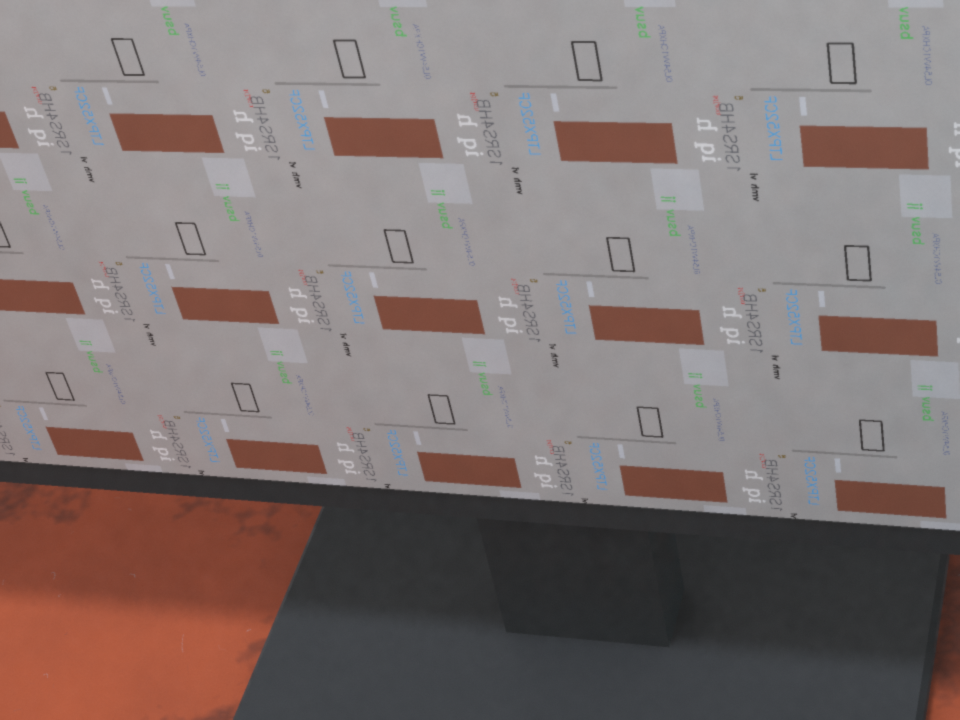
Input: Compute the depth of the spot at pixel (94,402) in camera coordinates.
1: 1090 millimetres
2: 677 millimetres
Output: 2
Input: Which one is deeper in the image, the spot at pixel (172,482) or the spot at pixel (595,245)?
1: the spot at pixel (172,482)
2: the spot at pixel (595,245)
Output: 1
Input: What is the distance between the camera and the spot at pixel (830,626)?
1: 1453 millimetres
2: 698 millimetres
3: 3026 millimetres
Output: 2
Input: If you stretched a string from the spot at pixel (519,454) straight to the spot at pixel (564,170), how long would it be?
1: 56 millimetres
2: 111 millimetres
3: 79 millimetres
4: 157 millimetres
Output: 2
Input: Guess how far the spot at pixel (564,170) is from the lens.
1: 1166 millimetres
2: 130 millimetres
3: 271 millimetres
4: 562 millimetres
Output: 4
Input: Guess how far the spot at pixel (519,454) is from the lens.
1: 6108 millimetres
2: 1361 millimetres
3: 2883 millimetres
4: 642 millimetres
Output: 4
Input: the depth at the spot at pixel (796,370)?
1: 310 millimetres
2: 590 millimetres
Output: 2
